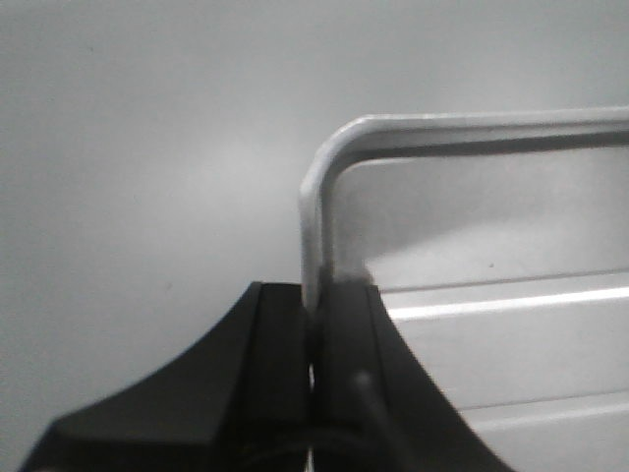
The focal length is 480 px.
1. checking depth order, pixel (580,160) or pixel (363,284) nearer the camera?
pixel (363,284)
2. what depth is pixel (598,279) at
16.2 cm
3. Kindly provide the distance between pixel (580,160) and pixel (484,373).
7.7 cm
